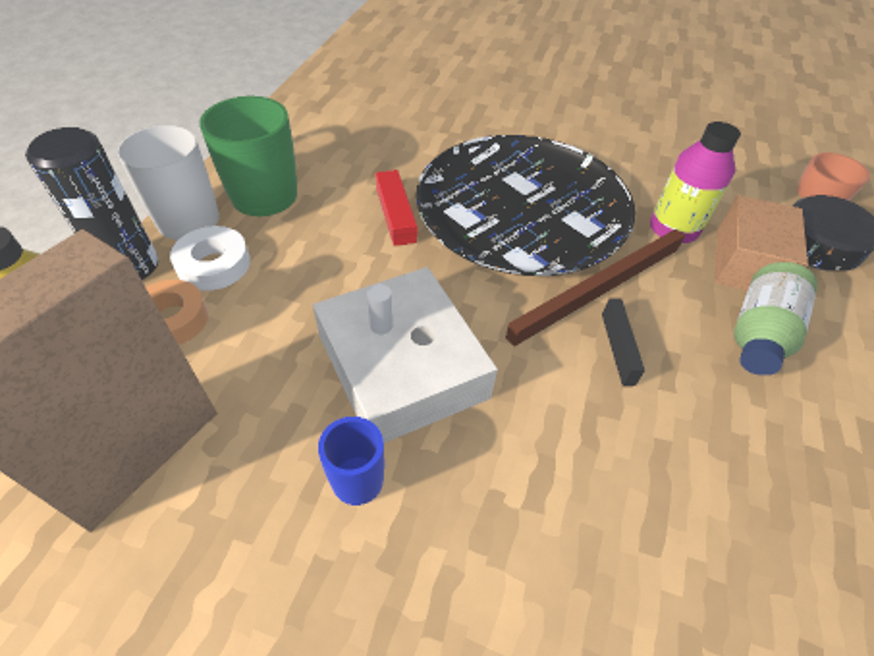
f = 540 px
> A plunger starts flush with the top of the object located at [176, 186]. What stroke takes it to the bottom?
around 8.3 centimeters
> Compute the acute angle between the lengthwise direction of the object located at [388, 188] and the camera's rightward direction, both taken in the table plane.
around 76 degrees
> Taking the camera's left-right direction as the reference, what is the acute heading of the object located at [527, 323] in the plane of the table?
around 36 degrees
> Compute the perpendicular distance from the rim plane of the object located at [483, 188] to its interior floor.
around 1.7 centimeters
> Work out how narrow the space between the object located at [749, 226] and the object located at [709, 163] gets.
around 1.6 centimeters
